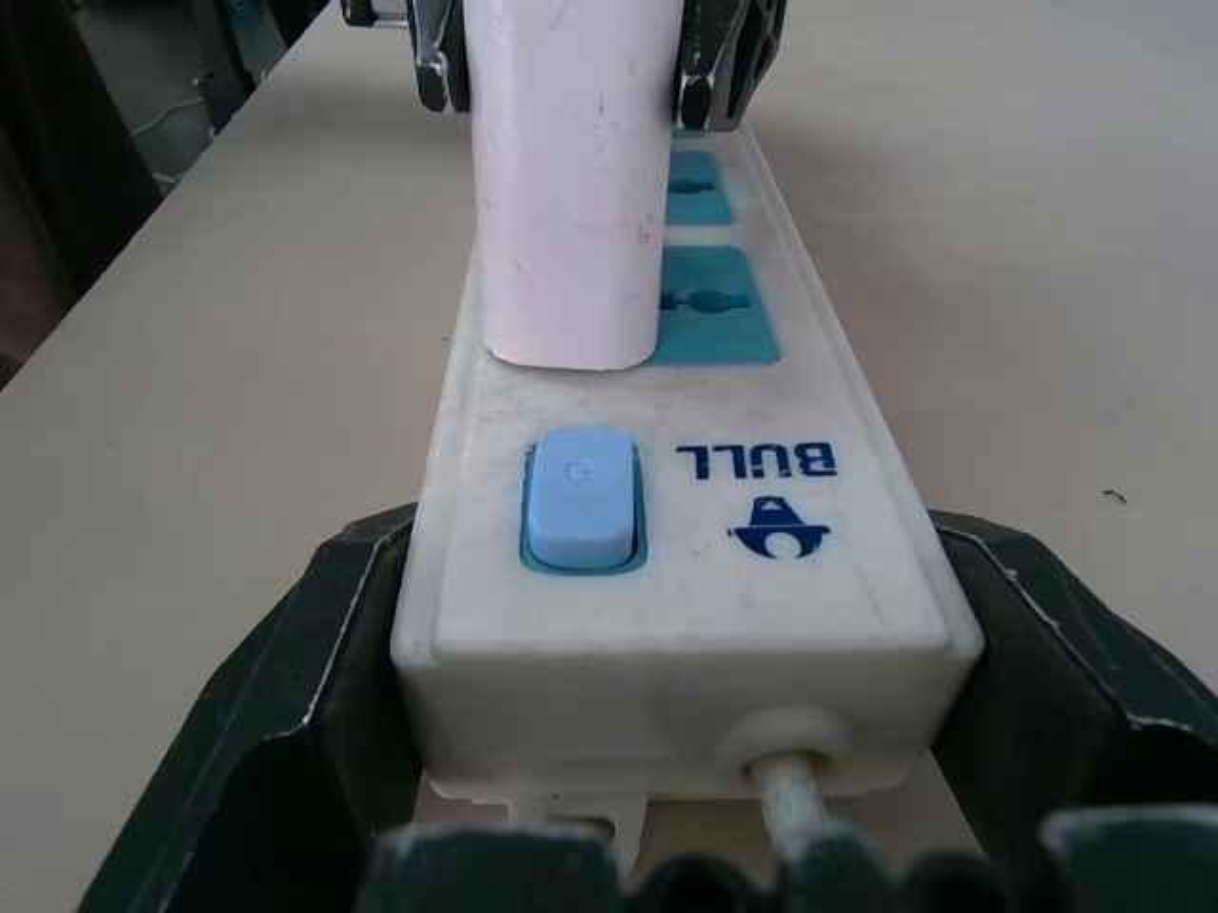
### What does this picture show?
A white power strip lies on a light-coloured table between dark gripper jaws, while another dark gripper at the top holds a pale, rounded object over it.

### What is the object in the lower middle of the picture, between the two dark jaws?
It is a power strip.

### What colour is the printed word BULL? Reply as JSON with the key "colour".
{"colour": "dark blue"}

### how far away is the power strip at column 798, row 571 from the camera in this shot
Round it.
I'd say 7 cm.

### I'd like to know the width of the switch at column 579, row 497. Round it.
I'd estimate 1 cm.

